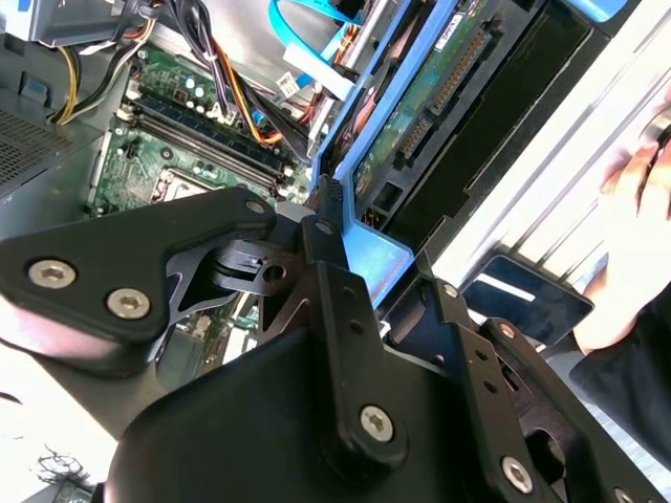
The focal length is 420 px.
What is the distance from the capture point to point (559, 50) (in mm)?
110

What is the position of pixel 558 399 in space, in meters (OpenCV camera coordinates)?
(0.053, 0.036, 0.097)

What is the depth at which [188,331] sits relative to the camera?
45.3 cm

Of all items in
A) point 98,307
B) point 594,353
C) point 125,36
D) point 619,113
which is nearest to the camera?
point 98,307

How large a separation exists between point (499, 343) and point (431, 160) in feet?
0.19

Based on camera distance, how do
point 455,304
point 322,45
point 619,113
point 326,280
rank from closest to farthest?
1. point 326,280
2. point 455,304
3. point 322,45
4. point 619,113

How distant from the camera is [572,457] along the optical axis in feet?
0.28

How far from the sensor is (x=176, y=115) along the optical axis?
0.35 m

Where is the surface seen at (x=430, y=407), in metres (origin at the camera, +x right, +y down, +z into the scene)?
(0.019, 0.031, 0.080)

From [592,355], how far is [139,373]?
2.029 feet

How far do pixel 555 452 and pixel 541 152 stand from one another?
0.38m

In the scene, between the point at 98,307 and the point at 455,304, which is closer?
the point at 98,307

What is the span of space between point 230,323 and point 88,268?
1.185 ft

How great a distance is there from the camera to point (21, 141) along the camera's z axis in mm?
314

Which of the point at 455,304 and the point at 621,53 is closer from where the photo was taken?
the point at 455,304

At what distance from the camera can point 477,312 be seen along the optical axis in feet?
1.63

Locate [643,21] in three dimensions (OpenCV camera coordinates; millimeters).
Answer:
(263, -194, 351)

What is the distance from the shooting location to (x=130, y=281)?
7.0 centimetres

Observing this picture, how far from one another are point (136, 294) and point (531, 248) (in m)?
0.47

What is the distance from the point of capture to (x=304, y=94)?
0.33m

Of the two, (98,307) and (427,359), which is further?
(427,359)

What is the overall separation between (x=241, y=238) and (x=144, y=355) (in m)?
0.04

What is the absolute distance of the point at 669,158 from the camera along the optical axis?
0.37 m
